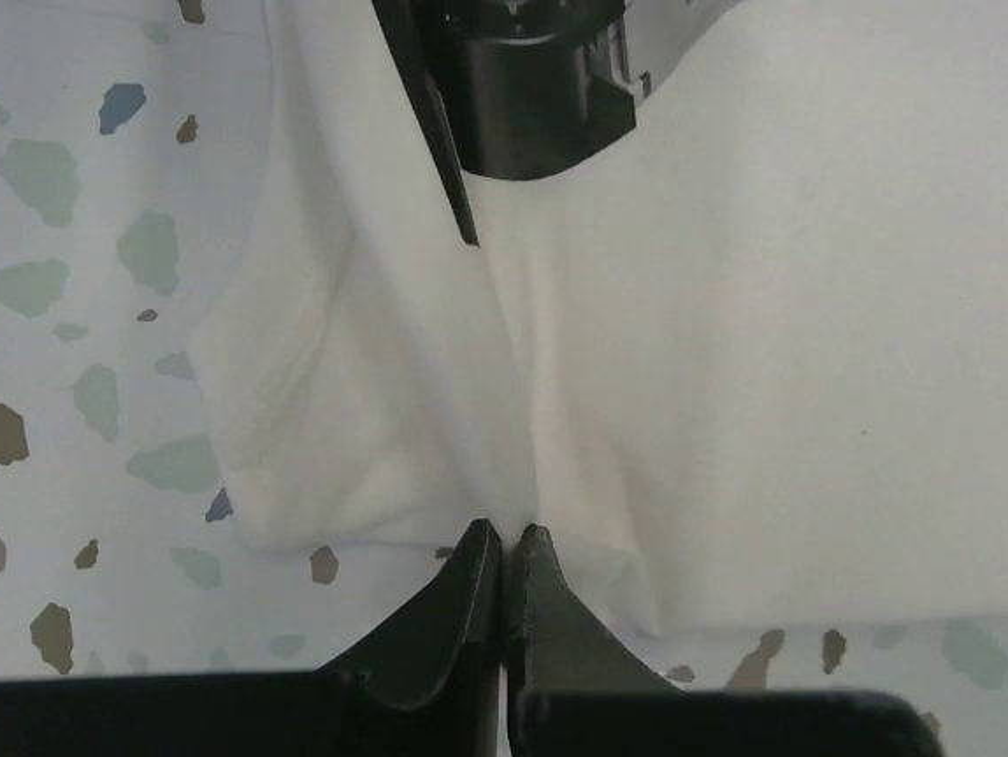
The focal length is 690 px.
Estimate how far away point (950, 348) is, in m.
0.194
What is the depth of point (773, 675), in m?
0.201
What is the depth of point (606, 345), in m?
0.185
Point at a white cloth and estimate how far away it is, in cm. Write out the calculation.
Location: (741, 352)
Edges: (645, 104), (645, 627)
Size in pixels = 627 - 104 = 523 px
Real size ≈ 14.3 cm
Distance = focal length * real size / size in pixels = 690 * 14.3 / 523 = 18.9 cm
